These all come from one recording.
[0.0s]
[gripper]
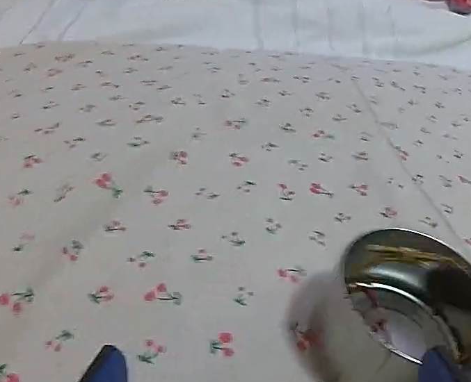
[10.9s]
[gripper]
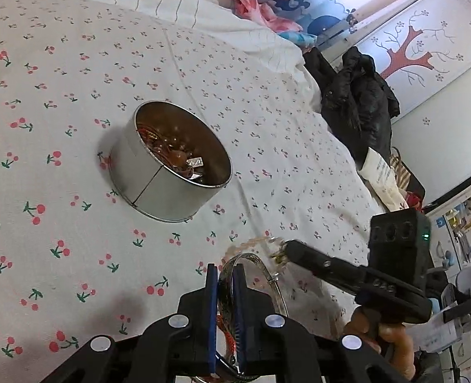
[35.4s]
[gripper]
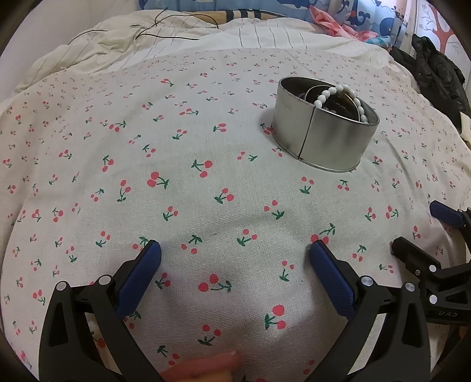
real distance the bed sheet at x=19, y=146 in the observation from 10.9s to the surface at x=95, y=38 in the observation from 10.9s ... 20.7 centimeters.
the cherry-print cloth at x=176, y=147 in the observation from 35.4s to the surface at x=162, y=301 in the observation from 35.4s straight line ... 11.2 centimeters.
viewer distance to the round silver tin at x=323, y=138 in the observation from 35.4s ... 11.6 centimeters.
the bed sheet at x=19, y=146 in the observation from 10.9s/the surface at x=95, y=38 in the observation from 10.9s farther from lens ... The surface at x=95, y=38 in the observation from 10.9s.
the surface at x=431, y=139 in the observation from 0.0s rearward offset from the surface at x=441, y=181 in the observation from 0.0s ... 5.4 centimeters.
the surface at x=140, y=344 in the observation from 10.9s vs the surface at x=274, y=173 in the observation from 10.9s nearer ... The surface at x=140, y=344 in the observation from 10.9s.
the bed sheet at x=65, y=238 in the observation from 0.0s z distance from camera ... 22.7 centimeters.
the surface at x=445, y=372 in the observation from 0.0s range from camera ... 9.2 centimeters.
